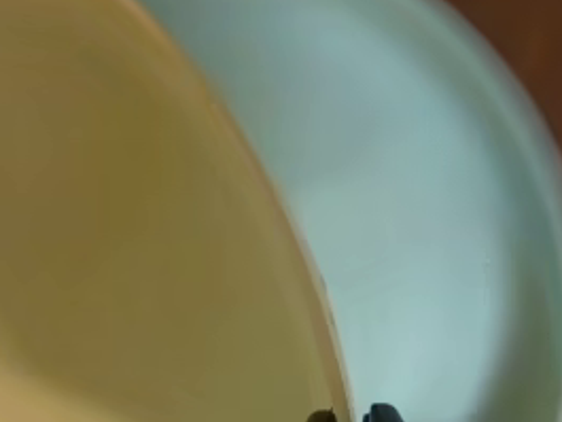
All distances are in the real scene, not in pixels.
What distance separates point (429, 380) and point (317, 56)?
0.284ft

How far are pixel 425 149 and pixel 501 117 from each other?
0.065 ft

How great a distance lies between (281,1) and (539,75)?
6.5 cm

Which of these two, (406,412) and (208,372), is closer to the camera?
(208,372)

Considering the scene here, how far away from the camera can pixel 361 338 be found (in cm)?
17.5

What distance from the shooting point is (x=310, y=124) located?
6.68 inches

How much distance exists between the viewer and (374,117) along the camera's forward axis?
16.7 cm

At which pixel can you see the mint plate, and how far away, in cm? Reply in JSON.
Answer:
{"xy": [448, 196], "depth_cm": 16.7}

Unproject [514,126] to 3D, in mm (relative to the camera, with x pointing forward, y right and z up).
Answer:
(163, 57, 21)

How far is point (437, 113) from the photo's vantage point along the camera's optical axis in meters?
0.165

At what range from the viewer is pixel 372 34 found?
163mm

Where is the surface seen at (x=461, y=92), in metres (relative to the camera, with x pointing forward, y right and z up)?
(0.163, 0.044, 0.029)

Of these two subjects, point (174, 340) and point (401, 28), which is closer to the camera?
point (174, 340)

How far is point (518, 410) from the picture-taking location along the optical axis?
17.3 cm

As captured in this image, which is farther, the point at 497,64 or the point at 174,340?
the point at 497,64

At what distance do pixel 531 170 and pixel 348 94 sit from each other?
4.8cm

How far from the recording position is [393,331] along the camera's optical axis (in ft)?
0.571

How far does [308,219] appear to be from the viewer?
0.173 metres
